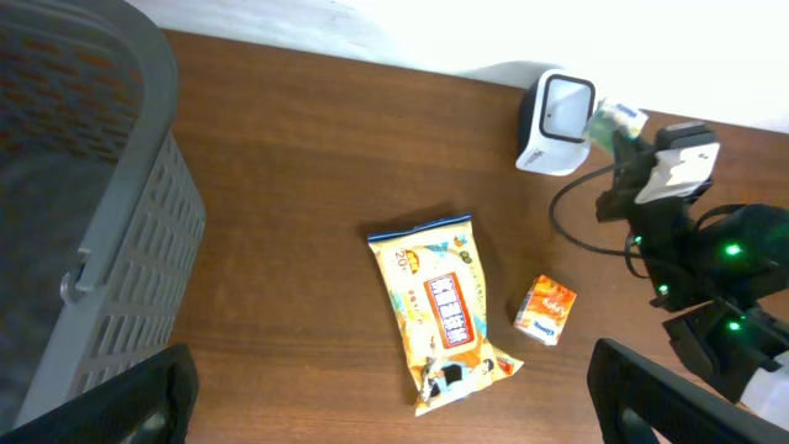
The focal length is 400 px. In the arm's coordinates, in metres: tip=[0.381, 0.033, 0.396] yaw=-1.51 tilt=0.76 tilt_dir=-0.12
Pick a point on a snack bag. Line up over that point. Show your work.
Snack bag: at (425, 257)
Where the gripper would land: (336, 346)
Offset right in the image ~ 0.103 m
Offset up in the image ~ 0.107 m
Image right, in the arm's axes = (cos(yaw), sin(yaw)) = (cos(-1.51), sin(-1.51)) = (0.061, -0.998)
Image up, in the arm's axes = (-sin(yaw), cos(yaw)) = (0.998, 0.061)
Move = offset right * image right + offset up * image up = 0.103 * (0.061, -0.998) + 0.107 * (0.998, 0.061) = (0.113, -0.096) m
Goal = tip + move = (0.381, 0.033) + (0.113, -0.096) = (0.494, -0.063) m
Length of the move = sqrt(0.113**2 + (-0.096)**2) = 0.148 m
Lined up already (within 0.02 m)? 0.148 >= 0.02, so no
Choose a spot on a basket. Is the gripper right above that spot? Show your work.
Basket: at (75, 93)
Where the gripper would land: (336, 346)
Offset right in the image ~ -0.238 m
Offset up in the image ~ 0.207 m
Image right, in the arm's axes = (cos(yaw), sin(yaw)) = (cos(-1.51), sin(-1.51)) = (0.061, -0.998)
Image up, in the arm's axes = (-sin(yaw), cos(yaw)) = (0.998, 0.061)
Move = offset right * image right + offset up * image up = -0.238 * (0.061, -0.998) + 0.207 * (0.998, 0.061) = (0.192, 0.250) m
Goal = tip + move = (0.381, 0.033) + (0.192, 0.250) = (0.573, 0.283) m
Length of the move = sqrt(0.192**2 + 0.250**2) = 0.315 m
Lined up (within 0.02 m)? 0.315 >= 0.02, so no
